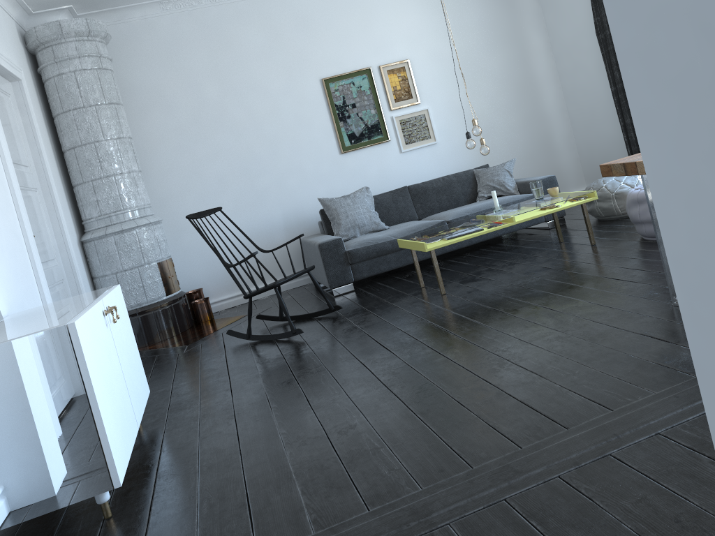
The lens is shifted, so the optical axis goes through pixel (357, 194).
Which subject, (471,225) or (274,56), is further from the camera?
(471,225)

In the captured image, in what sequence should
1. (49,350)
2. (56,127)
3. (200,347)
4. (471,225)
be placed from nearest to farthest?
(49,350) < (200,347) < (56,127) < (471,225)

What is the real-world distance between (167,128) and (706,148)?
609 centimetres

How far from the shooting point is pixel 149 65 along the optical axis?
6.05m

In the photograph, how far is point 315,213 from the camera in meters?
6.41

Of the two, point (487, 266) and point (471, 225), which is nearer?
point (487, 266)

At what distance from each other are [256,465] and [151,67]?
465 cm

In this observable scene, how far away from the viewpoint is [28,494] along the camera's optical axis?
2.11 meters

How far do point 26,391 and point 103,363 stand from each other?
34 cm

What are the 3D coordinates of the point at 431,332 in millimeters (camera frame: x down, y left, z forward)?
(780, -417, 3479)

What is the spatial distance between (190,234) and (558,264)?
354cm

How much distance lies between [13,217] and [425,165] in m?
4.14

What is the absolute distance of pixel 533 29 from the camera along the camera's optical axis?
7.08 metres

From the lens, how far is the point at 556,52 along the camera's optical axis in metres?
7.06

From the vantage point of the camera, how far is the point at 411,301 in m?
4.37

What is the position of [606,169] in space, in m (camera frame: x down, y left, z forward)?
(-0.12, -1.19, 2.93)

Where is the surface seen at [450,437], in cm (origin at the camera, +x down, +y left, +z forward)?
(85, -33, 216)

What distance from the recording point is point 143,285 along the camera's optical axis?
5342mm

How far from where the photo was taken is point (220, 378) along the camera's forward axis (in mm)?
3687

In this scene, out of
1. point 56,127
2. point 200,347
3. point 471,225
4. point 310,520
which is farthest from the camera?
point 471,225

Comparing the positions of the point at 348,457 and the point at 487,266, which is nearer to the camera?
the point at 348,457

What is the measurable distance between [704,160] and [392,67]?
6.39 metres

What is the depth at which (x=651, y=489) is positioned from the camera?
1.58 m
